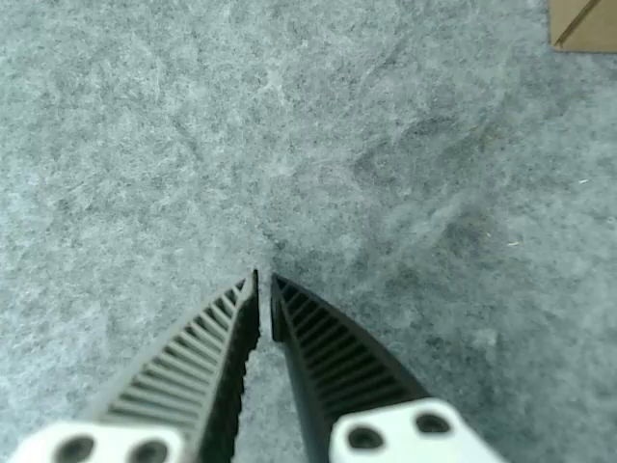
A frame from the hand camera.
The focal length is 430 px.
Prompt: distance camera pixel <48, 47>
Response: 17.6 centimetres

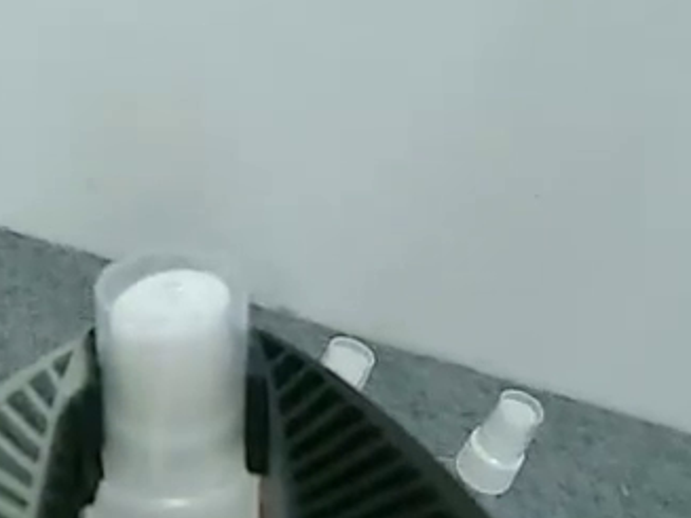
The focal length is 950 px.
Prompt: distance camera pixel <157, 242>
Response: 59.8 centimetres

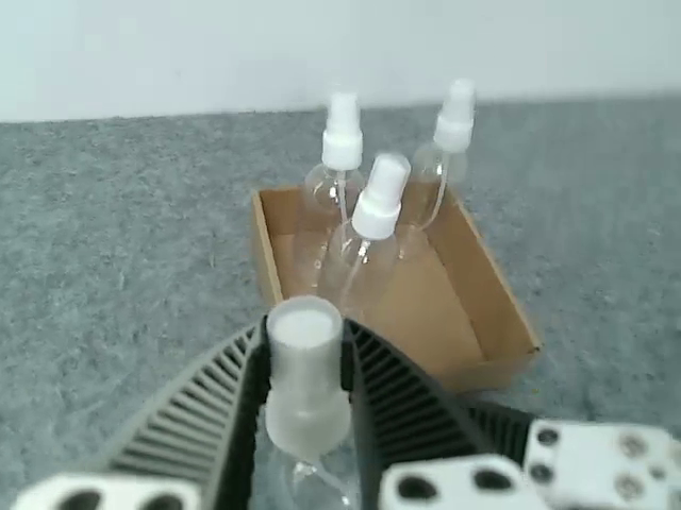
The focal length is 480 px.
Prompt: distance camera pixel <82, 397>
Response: 25.8 centimetres

